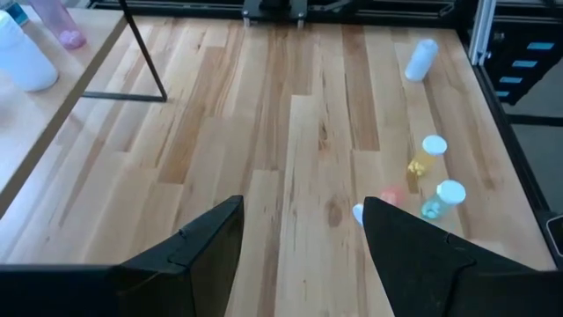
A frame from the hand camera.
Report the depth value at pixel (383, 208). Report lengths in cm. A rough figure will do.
About 9 cm
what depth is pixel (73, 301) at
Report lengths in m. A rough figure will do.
About 0.03 m
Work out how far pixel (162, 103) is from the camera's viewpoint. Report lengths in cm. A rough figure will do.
About 46 cm
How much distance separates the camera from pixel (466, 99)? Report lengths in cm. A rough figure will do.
About 46 cm
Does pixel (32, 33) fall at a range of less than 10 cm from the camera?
No
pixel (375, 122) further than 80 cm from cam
No
